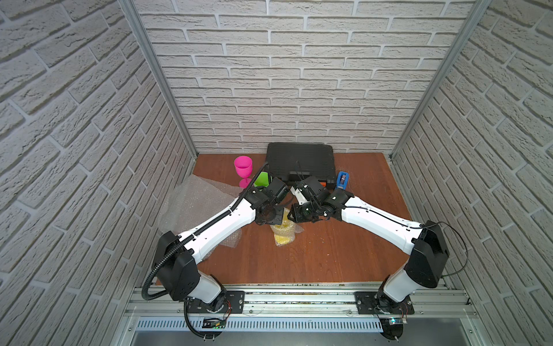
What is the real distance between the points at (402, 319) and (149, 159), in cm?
111.9
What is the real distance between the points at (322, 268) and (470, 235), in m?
0.547
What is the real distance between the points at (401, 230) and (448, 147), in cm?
61.1
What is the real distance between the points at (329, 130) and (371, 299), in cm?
80.4
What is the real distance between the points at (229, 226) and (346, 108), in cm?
83.8
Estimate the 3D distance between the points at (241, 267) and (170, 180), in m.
0.545
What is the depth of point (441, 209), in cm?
89.1
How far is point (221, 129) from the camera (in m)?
1.141
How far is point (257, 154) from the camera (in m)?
1.241
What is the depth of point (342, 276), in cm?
81.5
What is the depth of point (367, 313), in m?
0.732
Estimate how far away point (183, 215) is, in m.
0.969
